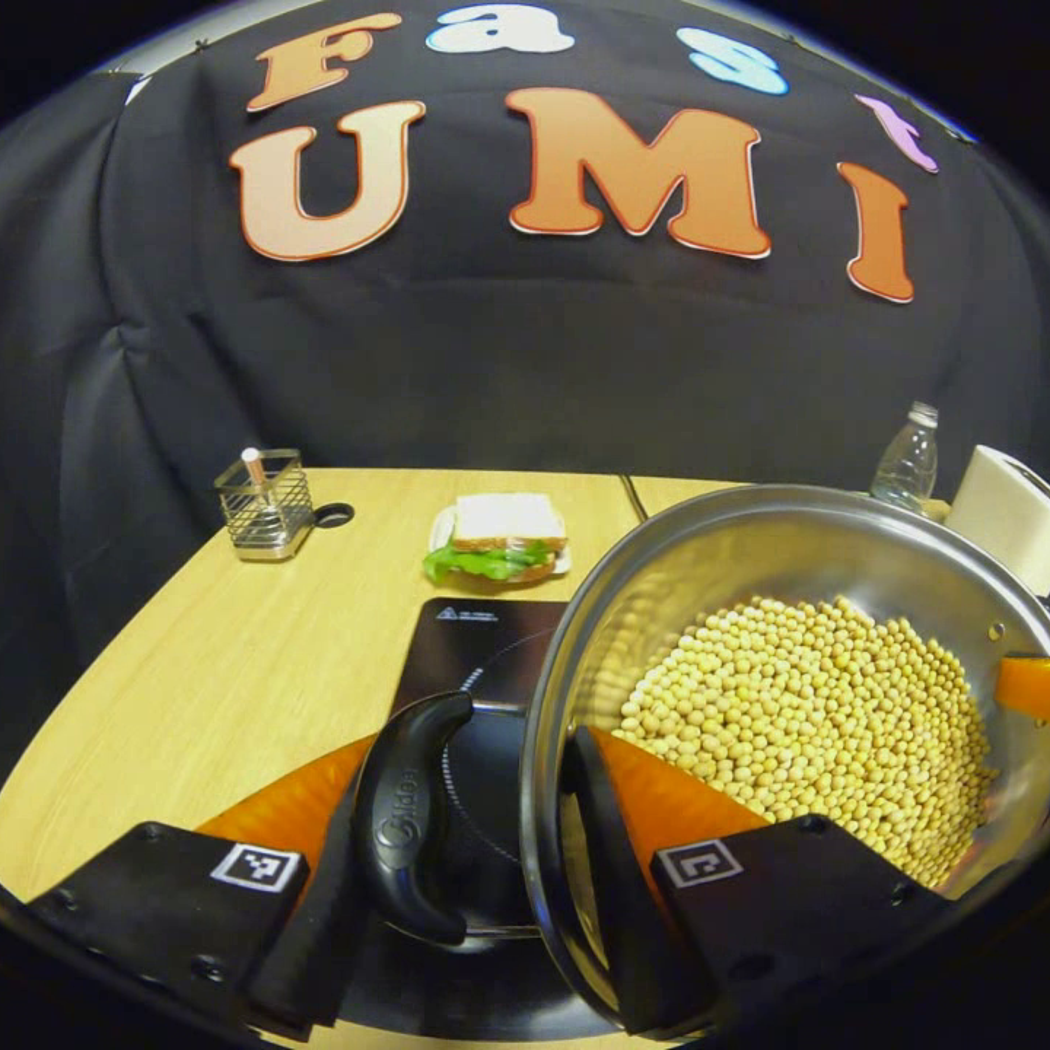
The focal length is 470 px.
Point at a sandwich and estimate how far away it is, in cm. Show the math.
Position in the image: (506, 541)
Edges: (449, 538), (566, 538)
Size in the image = 566 - 449 = 117 px
Real size ~ 10.8 cm
Distance = focal length * real size / size in the image = 470 * 10.8 / 117 = 43.4 cm
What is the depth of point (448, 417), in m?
0.675
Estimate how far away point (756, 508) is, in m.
0.188
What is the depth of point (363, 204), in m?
0.464
